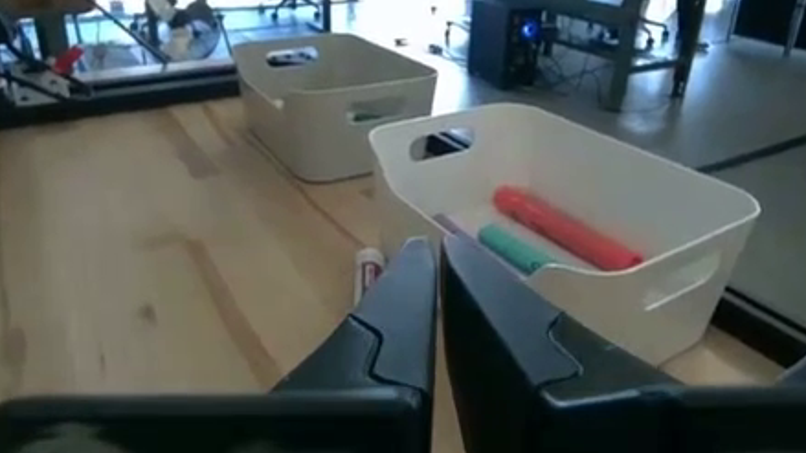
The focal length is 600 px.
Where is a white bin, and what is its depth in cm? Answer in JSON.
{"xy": [663, 208], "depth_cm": 35.0}
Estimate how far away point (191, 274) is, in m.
0.378
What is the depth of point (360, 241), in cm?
42.1
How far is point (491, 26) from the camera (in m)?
3.617
